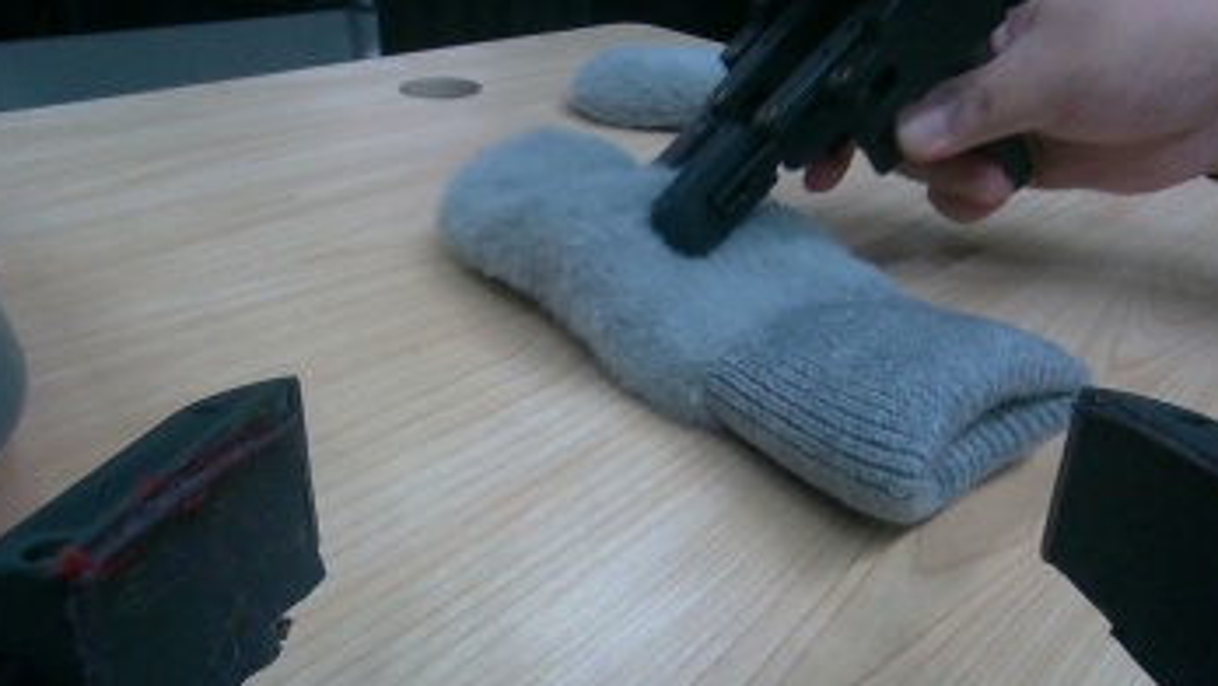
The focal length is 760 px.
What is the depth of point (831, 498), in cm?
19.1
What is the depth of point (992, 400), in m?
0.18
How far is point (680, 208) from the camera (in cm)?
22.6
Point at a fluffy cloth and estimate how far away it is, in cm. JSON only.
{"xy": [894, 393], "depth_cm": 17.4}
